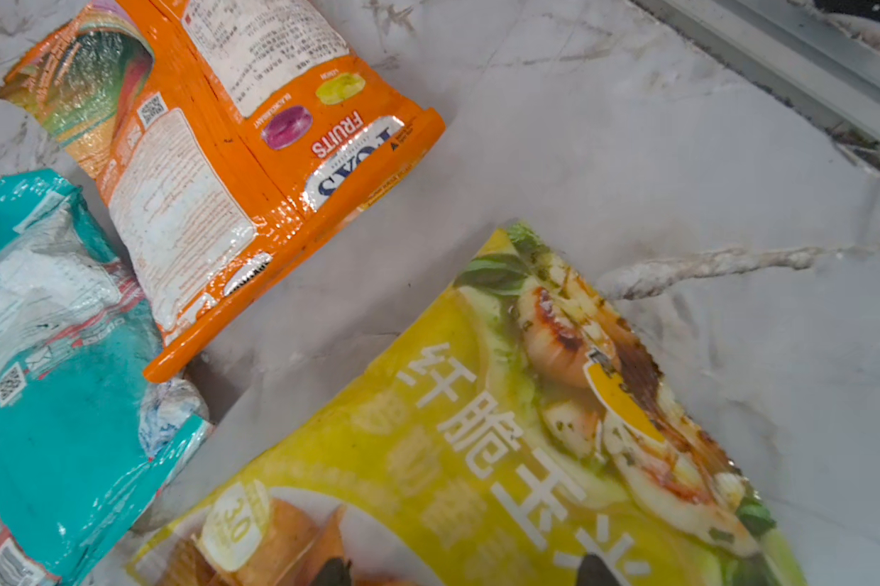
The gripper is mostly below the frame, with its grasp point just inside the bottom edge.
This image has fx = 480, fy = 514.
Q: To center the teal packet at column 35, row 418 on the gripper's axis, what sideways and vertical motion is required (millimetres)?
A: left 159 and down 23
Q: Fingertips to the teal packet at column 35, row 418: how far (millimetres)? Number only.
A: 178
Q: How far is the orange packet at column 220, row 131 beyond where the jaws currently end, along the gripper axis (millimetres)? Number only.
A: 113
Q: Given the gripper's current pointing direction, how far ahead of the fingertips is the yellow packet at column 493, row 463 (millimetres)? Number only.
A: 24
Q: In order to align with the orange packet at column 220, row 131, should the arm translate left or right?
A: left
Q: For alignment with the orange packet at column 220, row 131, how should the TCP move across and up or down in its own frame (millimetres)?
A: left 87 and up 66
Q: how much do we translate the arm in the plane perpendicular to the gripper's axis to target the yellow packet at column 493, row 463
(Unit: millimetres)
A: right 6 and up 7
